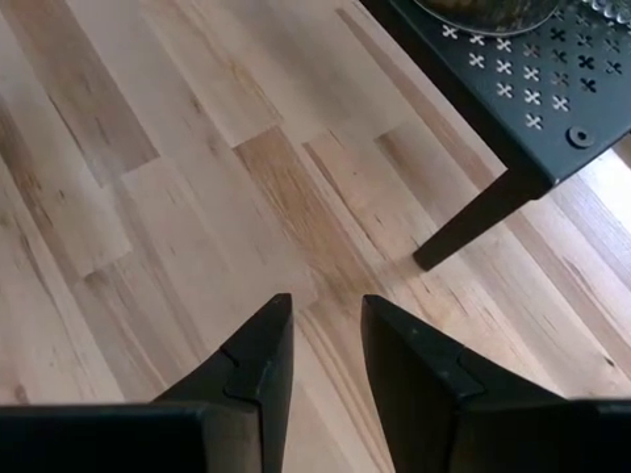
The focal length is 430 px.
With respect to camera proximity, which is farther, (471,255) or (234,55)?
(234,55)

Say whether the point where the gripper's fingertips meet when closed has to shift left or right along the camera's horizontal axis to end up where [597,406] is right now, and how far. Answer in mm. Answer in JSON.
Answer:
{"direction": "right", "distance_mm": 19}

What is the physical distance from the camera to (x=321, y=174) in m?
0.30

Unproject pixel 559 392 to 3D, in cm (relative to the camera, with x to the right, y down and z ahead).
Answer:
(15.2, 9.8, 27.2)

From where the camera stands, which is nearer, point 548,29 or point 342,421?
point 548,29

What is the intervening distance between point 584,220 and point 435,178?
0.11 meters

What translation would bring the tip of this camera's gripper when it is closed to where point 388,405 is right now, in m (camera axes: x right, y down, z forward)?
(0.009, 0.015, -0.024)

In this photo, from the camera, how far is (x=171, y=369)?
0.800 ft

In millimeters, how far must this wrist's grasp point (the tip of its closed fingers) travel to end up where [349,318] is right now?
163

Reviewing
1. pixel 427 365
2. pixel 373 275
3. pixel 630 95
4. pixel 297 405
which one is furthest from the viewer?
pixel 373 275

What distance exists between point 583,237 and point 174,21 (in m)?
0.34

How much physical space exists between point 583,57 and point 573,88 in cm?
1.8

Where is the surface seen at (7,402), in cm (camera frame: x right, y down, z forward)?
(-17.2, 9.3, 22.6)

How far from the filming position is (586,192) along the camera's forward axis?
32.2 centimetres

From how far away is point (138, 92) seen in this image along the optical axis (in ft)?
0.98

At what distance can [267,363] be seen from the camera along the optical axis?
6.8 centimetres

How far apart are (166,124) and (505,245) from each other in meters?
0.25

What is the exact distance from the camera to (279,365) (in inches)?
2.89

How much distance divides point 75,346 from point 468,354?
23.9 centimetres

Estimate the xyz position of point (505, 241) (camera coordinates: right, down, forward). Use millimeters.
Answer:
(131, 3, 300)

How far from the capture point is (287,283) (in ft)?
0.89

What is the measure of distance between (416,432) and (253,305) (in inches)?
7.79

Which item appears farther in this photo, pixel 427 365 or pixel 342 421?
pixel 342 421

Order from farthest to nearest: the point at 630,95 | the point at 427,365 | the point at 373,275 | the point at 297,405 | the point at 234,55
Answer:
the point at 234,55, the point at 373,275, the point at 297,405, the point at 630,95, the point at 427,365

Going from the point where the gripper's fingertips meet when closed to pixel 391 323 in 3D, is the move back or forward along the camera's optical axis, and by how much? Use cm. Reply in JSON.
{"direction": "back", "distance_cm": 2.4}

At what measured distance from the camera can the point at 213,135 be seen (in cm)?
29.5

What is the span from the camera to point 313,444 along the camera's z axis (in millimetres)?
243
